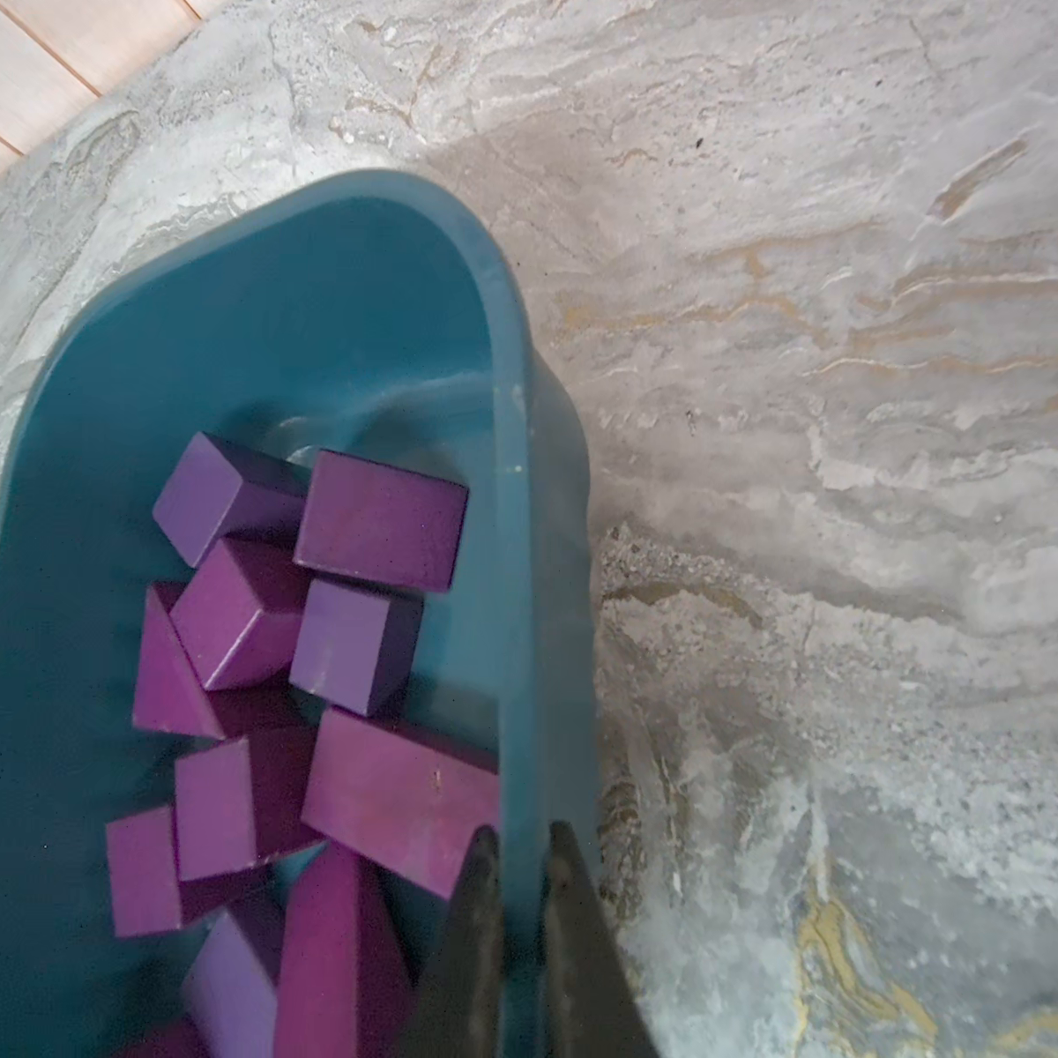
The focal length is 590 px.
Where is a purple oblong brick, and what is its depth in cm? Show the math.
Location: (382, 516)
Opposite edges: (305, 506), (458, 541)
Span in pixels = √((458 − 305)² + (541 − 506)²) = 157 px
Physical span ≈ 4.2 cm
Distance from the camera = focal length × physical span / span in pixels = 590 × 4.2 / 157 = 15.8 cm
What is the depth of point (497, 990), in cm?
6.7
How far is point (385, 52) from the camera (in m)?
0.227
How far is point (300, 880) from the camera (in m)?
0.161
